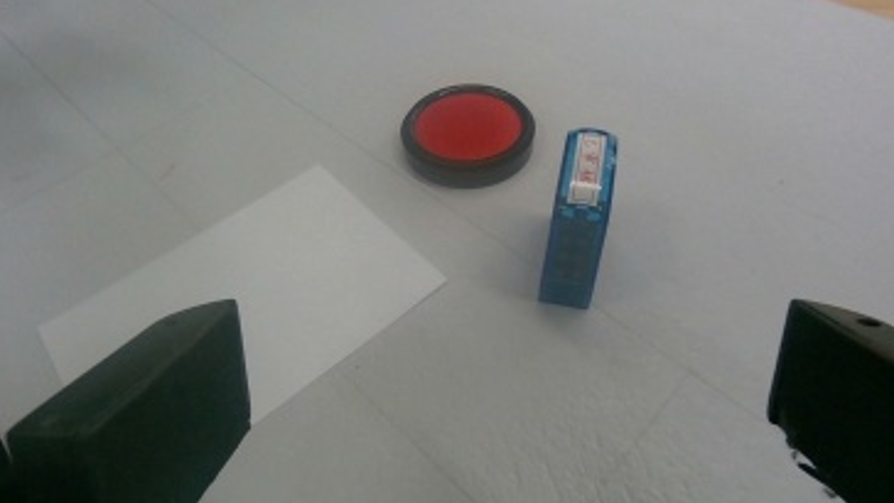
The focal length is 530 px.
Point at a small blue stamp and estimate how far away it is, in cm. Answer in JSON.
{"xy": [578, 217], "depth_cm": 18.3}
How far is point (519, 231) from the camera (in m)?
0.25
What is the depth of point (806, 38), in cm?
32.4
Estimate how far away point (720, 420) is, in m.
0.19
